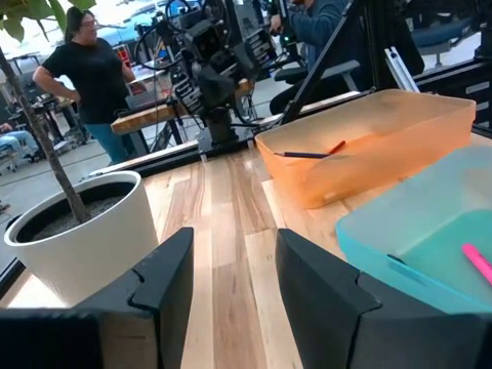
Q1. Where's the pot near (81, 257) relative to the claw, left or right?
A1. Left

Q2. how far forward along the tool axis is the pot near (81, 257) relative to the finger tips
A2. Approximately 5.5 inches

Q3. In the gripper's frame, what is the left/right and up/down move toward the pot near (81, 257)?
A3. Left: 4.6 inches and down: 3.6 inches

